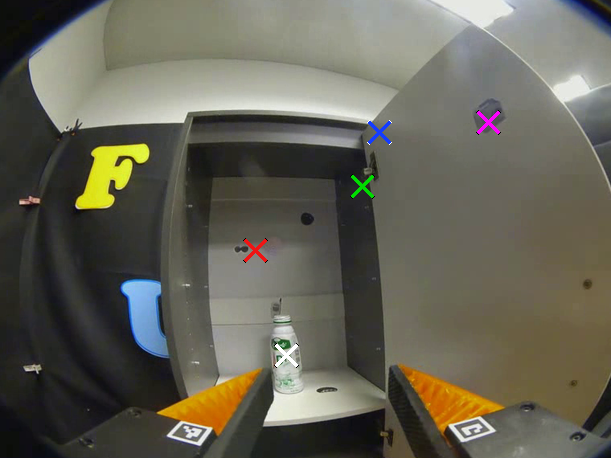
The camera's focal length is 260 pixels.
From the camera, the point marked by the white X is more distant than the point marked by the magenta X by 0.290 m.
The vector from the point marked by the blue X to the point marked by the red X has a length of 0.455 m.
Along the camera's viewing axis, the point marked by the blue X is 0.445 m out.
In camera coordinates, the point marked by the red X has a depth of 0.686 m.
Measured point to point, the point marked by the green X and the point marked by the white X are 0.447 m apart.
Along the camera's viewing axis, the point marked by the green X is 0.533 m out.
